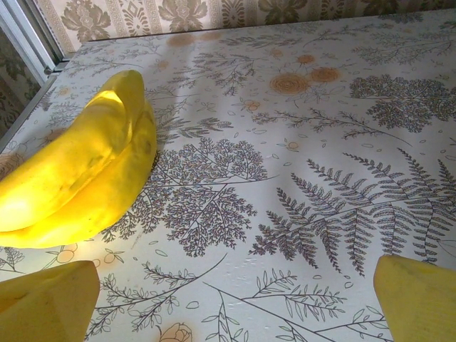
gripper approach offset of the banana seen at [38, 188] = 5.6 cm.
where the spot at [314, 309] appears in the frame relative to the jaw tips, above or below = Below.
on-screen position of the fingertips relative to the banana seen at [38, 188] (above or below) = Below.
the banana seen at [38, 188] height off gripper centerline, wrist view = Up by 0.1 cm.
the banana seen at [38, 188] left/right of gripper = Left.
